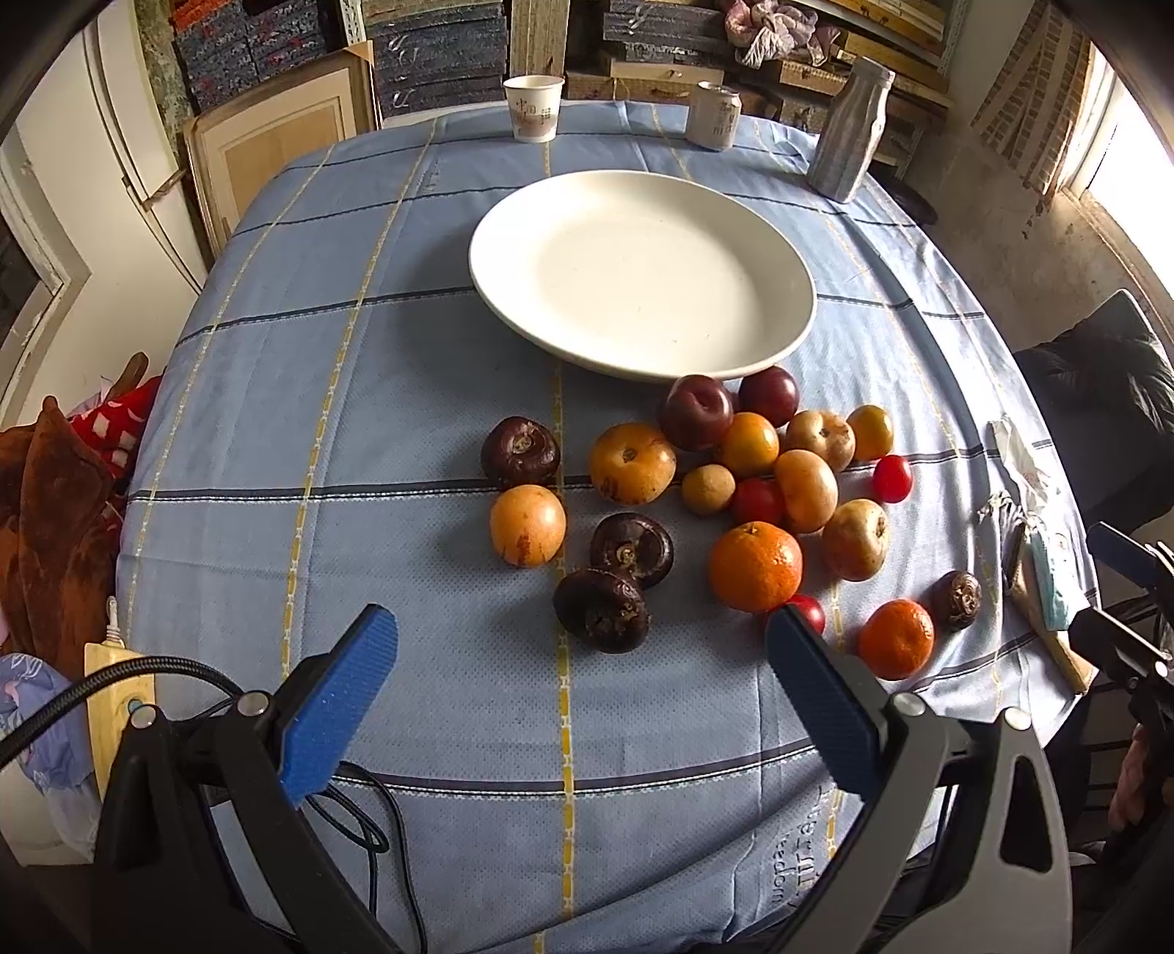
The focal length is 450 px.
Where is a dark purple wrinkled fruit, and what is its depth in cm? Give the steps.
Location: (519, 452)
Endpoints: (480, 456), (558, 446)
Span in pixels = sqrt((558 - 480)^2 + (456 - 446)^2) = 79 px
True span: about 4.2 cm
Depth = focal length * true span / span in pixels = 450 * 4.2 / 79 = 23.9 cm
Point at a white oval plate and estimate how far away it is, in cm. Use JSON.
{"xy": [646, 276], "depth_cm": 31.6}
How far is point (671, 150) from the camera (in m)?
0.442
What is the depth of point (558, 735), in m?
0.197
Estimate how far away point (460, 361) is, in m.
0.287
